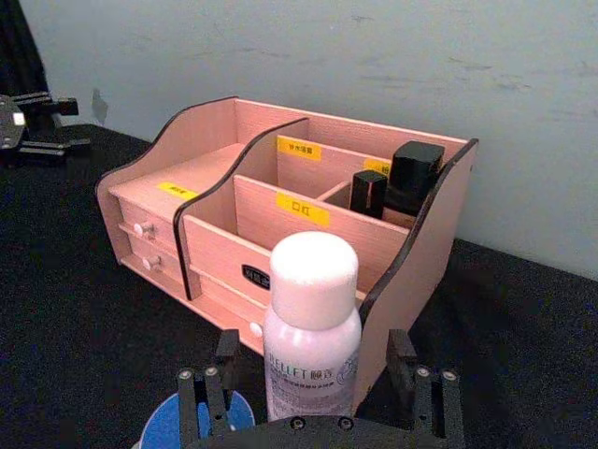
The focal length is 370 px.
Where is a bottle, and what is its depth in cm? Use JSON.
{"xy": [312, 325], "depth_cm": 14.3}
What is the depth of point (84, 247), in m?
0.408
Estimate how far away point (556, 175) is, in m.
0.354
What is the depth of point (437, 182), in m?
0.239
